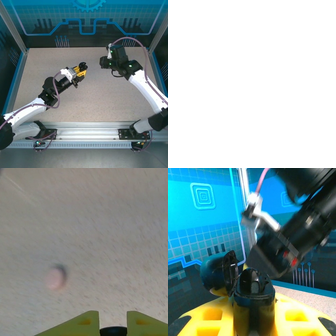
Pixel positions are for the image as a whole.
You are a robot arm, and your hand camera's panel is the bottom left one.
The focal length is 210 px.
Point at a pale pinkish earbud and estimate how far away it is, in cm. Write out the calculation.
Position in the image: (56, 277)
Opposite edges: (46, 277), (67, 277)
Span in the image = 67 - 46 = 21 px
True span ≈ 4.5 cm
Depth = focal length × true span / span in the image = 210 × 4.5 / 21 = 45.0 cm
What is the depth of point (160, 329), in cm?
7.3
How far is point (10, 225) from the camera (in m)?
0.59
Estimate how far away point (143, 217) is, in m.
0.45
